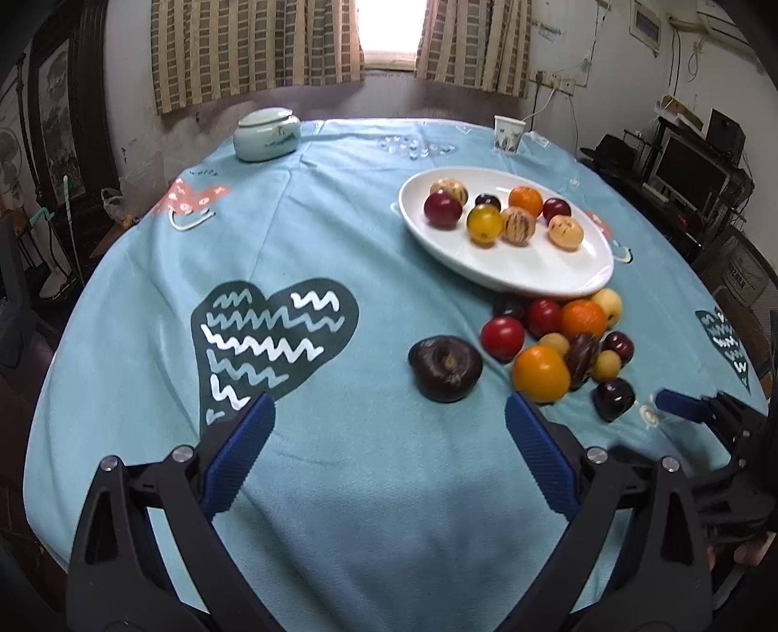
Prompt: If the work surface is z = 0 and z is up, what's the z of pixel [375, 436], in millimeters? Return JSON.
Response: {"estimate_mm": 0}

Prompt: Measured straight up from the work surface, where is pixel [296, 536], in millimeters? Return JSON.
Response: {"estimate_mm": 0}

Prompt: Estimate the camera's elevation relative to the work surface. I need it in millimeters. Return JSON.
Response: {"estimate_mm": 175}

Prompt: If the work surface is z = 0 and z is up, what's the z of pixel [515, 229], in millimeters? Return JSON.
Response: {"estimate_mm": 28}

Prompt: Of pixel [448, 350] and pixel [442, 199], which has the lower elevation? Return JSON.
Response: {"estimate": "pixel [448, 350]"}

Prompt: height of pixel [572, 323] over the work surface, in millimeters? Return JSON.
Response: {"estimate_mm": 20}

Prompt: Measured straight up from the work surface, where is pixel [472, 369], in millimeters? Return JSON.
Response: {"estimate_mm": 16}

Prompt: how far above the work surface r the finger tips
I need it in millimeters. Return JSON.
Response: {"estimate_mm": 55}

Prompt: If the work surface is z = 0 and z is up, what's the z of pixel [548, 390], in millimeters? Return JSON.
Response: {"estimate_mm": 21}

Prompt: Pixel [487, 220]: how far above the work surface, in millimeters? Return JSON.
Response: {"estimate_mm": 36}

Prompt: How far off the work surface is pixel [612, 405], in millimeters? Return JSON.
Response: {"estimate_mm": 17}

